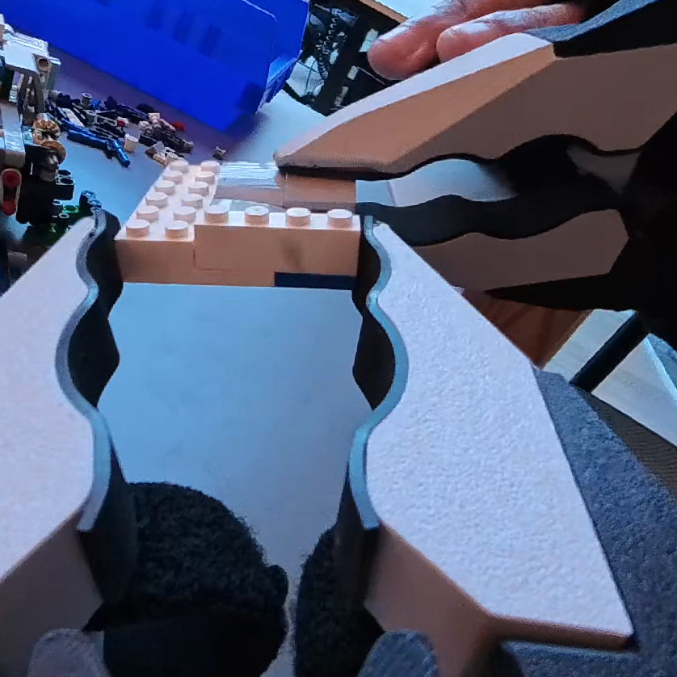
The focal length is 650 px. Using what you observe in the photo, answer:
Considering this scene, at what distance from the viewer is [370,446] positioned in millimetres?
84

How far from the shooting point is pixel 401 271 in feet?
0.39

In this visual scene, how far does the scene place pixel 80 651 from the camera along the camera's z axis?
0.06m

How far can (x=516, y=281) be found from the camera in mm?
189

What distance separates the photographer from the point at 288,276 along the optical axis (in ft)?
0.42

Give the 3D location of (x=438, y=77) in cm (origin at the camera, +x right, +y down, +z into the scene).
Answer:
(2.1, -6.0, 15.0)

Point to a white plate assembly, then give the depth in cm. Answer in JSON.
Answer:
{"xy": [180, 206], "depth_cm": 13.1}

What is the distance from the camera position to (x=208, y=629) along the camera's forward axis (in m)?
0.09

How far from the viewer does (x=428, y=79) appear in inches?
5.91

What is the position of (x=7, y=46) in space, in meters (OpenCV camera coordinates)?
(-0.159, -0.141, 0.282)

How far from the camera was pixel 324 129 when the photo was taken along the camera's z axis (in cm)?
14.8

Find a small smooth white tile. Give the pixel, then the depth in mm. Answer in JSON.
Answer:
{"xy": [314, 188], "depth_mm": 146}
